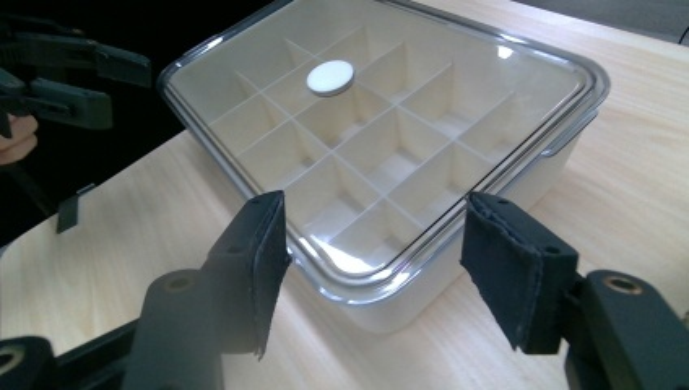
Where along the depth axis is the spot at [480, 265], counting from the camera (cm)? 8.9cm
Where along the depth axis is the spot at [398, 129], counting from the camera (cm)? 28.5cm
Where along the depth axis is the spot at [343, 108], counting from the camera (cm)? 31.3cm
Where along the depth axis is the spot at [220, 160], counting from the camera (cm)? 23.0cm
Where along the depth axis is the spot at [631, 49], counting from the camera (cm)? 31.7cm
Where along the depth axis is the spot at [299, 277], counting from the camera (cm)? 25.7cm
